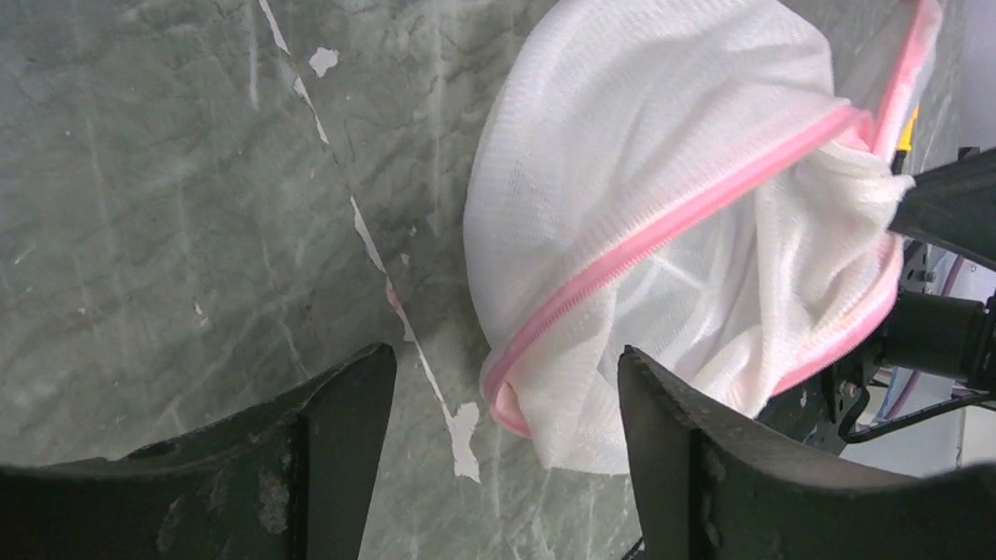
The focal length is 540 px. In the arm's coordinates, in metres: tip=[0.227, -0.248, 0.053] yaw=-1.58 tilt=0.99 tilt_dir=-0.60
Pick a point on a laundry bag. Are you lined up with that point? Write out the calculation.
Laundry bag: at (687, 191)
Spot straight below the gripper: (498, 352)
Gap right in the image: about 0.032 m
Gap up in the image: about 0.044 m
Image right, in the arm's axes = (cos(yaw), sin(yaw)) = (cos(-1.58), sin(-1.58)) = (-0.009, -1.000)
Image up, in the arm's axes = (-sin(yaw), cos(yaw)) = (1.000, -0.009)
Move = gap right * image right + gap up * image up = 0.032 * (-0.009, -1.000) + 0.044 * (1.000, -0.009) = (0.044, -0.032) m
New position = tip + move = (0.227, -0.248) + (0.044, -0.032) = (0.271, -0.280) m
Distance to move = sqrt(0.044^2 + (-0.032)^2) = 0.054 m
Lined up (within 0.02 m)? 0.054 >= 0.02, so no
